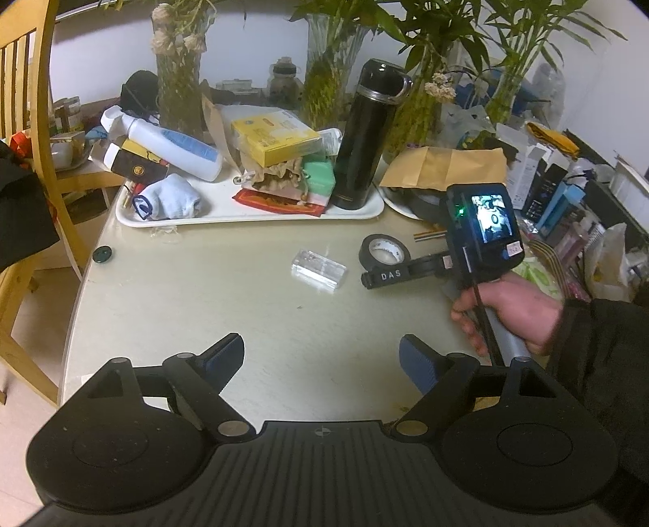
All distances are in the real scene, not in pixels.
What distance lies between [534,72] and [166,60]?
141.7 cm

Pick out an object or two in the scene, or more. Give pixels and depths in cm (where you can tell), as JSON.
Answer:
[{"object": "wooden chair", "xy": [24, 121]}, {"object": "tape", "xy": [365, 255], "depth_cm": 39.6}, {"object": "box", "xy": [320, 269], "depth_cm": 37.8}]

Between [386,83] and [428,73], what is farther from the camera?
[428,73]

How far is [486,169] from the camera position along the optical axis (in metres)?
0.40

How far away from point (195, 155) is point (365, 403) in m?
0.41

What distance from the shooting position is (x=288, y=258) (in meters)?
0.39

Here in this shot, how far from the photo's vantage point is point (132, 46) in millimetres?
625

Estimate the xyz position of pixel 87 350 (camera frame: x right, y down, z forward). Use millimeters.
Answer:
(-253, 86, 243)

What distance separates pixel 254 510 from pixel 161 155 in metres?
0.48

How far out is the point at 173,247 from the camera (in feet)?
1.18

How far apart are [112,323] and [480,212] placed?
393 millimetres

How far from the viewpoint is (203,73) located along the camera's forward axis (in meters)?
0.78

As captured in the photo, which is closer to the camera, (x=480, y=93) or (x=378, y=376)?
(x=378, y=376)

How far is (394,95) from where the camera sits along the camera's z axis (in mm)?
332

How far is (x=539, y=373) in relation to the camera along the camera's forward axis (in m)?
0.07

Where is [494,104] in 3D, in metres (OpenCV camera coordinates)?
(0.422, -0.408, 0.570)

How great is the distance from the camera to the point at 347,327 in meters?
0.34
